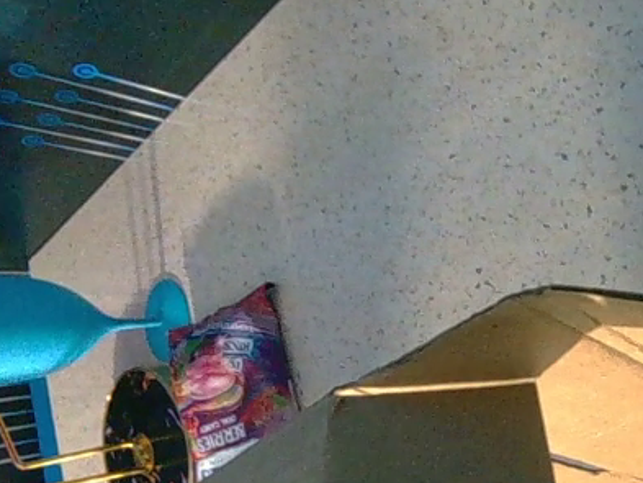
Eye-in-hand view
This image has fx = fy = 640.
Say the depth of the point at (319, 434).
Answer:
Roughly 11.4 centimeters.
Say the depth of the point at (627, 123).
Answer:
Roughly 30.0 centimeters.
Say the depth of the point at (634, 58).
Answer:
Roughly 30.0 centimeters.
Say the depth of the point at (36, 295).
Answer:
Roughly 49.7 centimeters.
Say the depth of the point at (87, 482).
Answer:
Roughly 53.2 centimeters.
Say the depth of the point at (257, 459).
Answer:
Roughly 13.8 centimeters.
